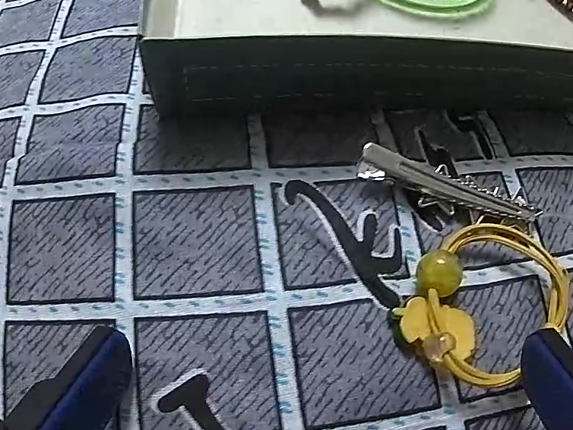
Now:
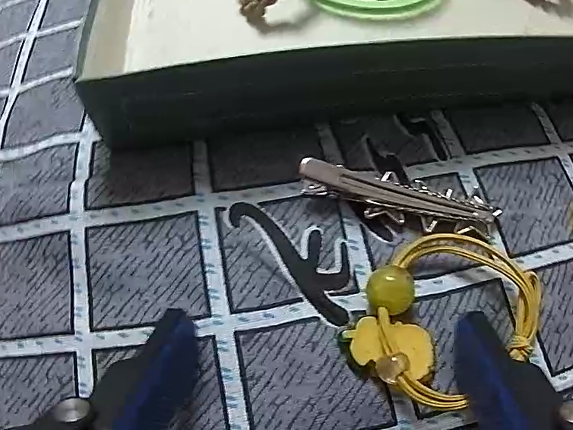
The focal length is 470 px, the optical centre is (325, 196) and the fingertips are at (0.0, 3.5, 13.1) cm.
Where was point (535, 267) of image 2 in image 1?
[567, 268]
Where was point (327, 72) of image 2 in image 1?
[383, 62]
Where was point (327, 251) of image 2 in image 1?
[382, 235]
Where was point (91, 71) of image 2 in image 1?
[153, 31]
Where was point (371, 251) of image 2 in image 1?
[422, 239]
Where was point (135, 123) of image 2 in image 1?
[193, 90]
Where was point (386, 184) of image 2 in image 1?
[439, 175]
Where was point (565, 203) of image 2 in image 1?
out of view
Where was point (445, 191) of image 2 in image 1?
[492, 188]
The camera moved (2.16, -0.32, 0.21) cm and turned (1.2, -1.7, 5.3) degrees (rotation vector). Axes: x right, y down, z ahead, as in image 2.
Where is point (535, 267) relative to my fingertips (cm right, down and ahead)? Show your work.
Match in image 1: (567, 268)
Lens distortion: too large to triangulate
Depth ≈ 13.7 cm
Right of the camera ≈ 6.6 cm
Down from the camera ≈ 2.2 cm
From the fingertips = (right, down, depth) - fingertips = (6.6, 2.2, 13.7) - (0.0, 3.5, 13.1) = (6.6, -1.3, 0.6) cm
Would the fingertips close on that exact spot? no
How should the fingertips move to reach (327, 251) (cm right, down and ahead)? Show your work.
Match in image 1: (382, 235)
Lens distortion: small
Corrected for the turn = (382, 235) rotated by (-1.2, 1.7, -5.3) degrees = (400, 239)
Parallax in x = 400 - 327 = 73 px
Pixels from centre = 400 - 325 = 75 px
Depth = (focal length × move right - pixels from centre × move ahead) / parallax = (470 × 2.16 - 75 × 0.21) / 73 = (1015.2 - 15.75) / 73 = 999.45 / 73 = 13.7 cm
Right of the camera = (x - centre x) × depth / focal length = (327 - 325) × 13.7 / 470 = 0.1 cm
Down from the camera = (y - centre y) × depth / focal length = (251 - 196) × 13.7 / 470 = 1.6 cm
From the fingertips = (right, down, depth) - fingertips = (0.1, 1.6, 13.7) - (0.0, 3.5, 13.1) = (0.1, -1.9, 0.6) cm
Would the fingertips close on that exact spot? maybe
